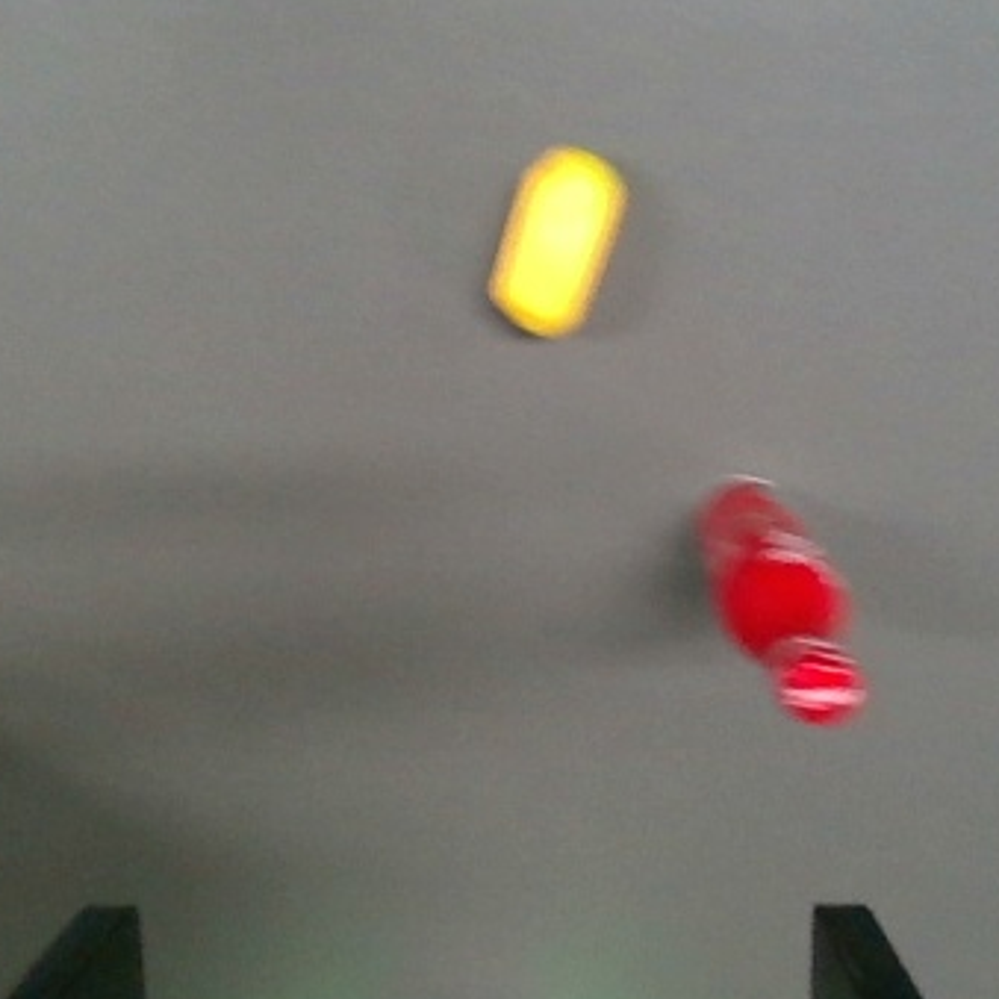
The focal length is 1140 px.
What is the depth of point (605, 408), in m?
0.566
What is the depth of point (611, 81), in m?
0.513
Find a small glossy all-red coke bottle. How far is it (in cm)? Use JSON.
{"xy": [779, 593], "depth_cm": 46.3}
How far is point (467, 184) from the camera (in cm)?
52.8
